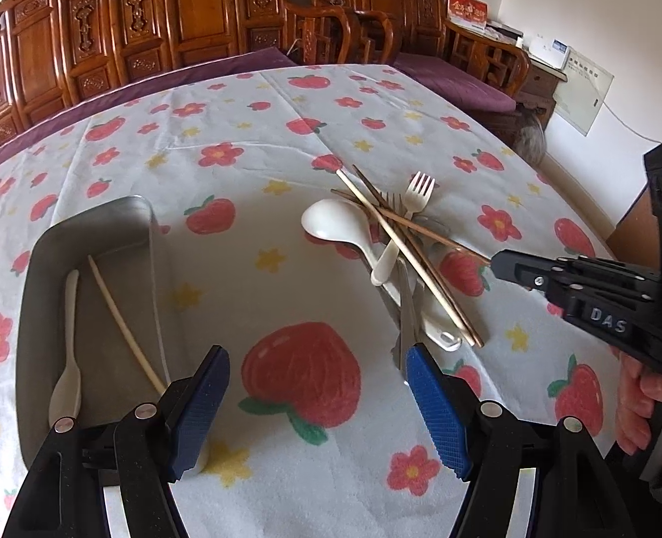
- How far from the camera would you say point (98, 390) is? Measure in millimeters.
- 159 mm
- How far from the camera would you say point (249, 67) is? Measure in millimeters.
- 816 mm
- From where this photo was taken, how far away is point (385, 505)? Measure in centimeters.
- 14.4 cm
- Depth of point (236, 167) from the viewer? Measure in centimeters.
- 31.3 cm
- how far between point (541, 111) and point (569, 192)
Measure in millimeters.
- 474 mm
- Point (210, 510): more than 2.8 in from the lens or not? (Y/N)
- Y
